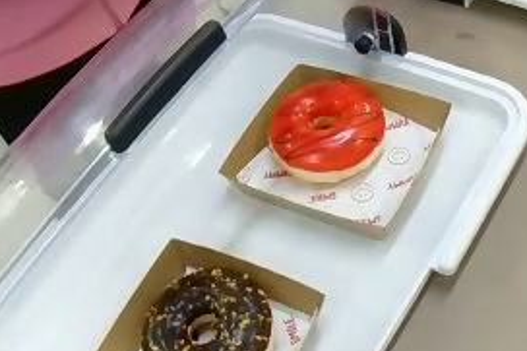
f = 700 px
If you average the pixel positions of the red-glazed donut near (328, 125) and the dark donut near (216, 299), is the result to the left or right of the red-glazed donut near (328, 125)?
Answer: left
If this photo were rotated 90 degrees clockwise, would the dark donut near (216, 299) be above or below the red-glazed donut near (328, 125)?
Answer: above
